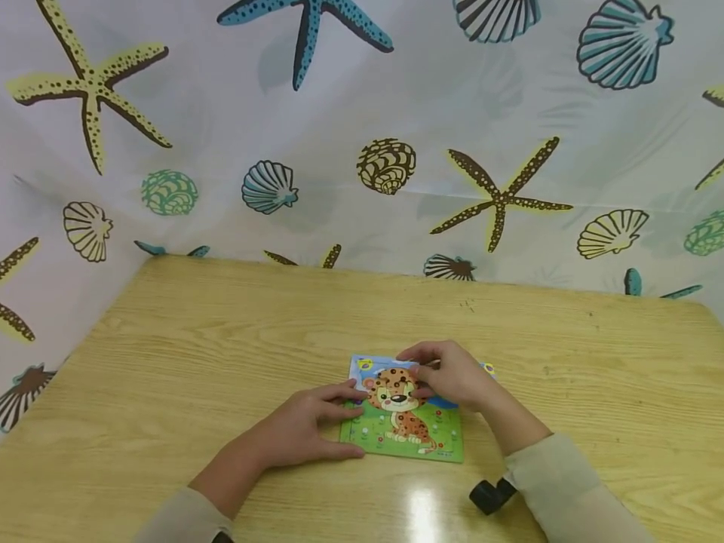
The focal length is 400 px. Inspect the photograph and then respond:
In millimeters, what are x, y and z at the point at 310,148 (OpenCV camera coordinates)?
(-71, -187, 548)

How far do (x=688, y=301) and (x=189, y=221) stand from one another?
0.869 m

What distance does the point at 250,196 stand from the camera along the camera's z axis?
0.601 meters

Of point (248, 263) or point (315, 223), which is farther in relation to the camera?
point (248, 263)

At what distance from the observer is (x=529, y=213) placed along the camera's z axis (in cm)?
60.0

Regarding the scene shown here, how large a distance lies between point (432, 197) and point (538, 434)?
1.211 ft

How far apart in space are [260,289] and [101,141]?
323 mm

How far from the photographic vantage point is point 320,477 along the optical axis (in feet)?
1.489

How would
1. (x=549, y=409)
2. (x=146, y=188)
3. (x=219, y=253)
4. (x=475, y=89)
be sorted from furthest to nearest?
(x=219, y=253), (x=146, y=188), (x=549, y=409), (x=475, y=89)

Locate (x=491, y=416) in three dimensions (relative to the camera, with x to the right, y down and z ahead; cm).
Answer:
(13.9, 17.4, 43.5)

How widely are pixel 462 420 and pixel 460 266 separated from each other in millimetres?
288

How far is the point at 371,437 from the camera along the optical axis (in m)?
0.486

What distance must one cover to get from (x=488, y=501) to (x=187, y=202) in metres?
0.610

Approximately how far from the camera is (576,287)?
0.712 m

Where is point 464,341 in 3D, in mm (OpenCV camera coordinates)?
(156, 119, 613)

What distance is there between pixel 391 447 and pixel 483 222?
1.241 ft

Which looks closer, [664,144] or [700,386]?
[664,144]

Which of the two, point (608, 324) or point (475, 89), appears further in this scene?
point (608, 324)

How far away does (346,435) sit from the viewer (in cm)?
48.7

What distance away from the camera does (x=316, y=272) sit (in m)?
0.727

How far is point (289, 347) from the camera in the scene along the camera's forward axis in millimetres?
587

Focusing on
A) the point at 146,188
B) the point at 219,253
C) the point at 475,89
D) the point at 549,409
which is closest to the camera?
the point at 475,89

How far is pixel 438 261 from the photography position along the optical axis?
0.696 m
